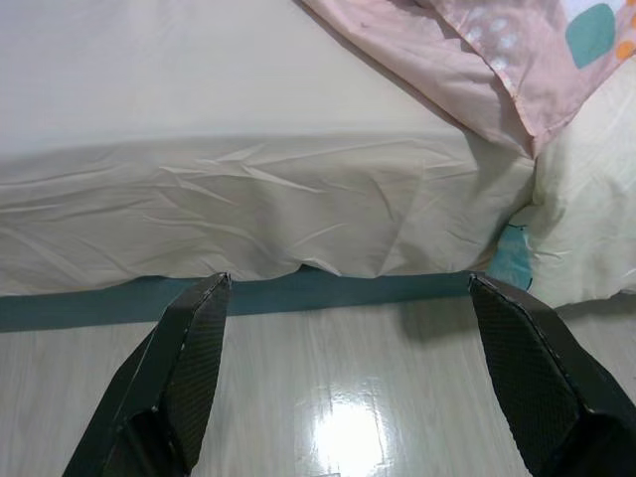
<question>Point to the pale wood floor, then give the depth in m.</question>
<answer>(338, 398), 0.67m</answer>
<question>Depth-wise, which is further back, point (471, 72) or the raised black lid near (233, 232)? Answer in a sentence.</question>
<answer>I'd need a view that shows the raised black lid, and this one doesn't.</answer>
<question>Distance of point (104, 280) from the lens? Roughly is fine. Answer in a sentence.</question>
<answer>It's 0.47m away.</answer>
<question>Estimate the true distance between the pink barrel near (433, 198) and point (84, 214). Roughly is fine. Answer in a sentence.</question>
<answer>There isn't a pink barrel in this view.</answer>
